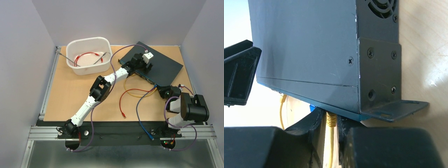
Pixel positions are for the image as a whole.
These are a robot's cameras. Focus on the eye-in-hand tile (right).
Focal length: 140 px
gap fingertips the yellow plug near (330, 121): 2.0 centimeters
